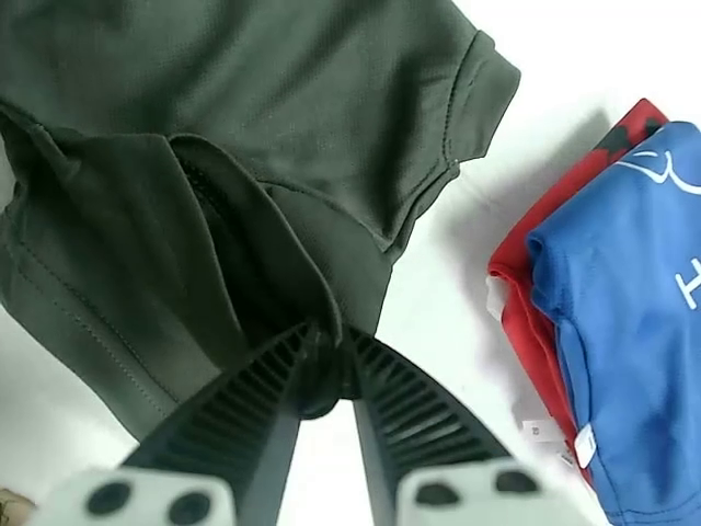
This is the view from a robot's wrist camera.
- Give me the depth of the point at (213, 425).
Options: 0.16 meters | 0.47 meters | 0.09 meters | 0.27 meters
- 0.09 meters
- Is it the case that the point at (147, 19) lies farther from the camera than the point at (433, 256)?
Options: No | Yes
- No
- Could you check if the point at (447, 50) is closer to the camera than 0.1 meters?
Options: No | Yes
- No
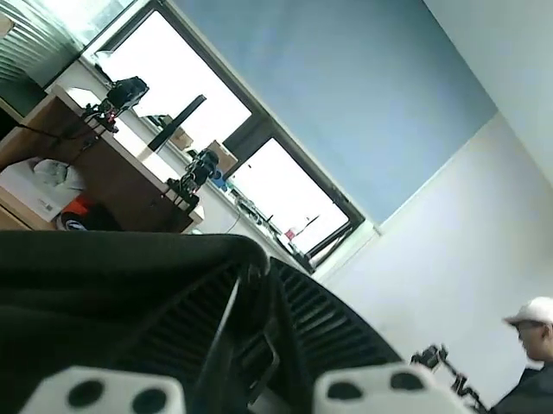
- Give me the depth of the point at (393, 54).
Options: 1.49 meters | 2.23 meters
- 2.23 meters
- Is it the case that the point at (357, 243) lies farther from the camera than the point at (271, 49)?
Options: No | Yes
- Yes
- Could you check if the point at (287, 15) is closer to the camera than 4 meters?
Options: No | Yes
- Yes
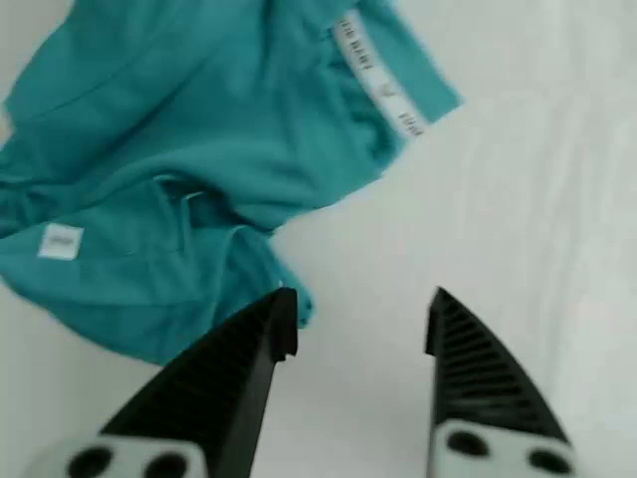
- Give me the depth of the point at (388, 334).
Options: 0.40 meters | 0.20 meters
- 0.20 meters
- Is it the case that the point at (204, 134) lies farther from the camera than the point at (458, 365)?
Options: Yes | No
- Yes
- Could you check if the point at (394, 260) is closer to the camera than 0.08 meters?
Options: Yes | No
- No
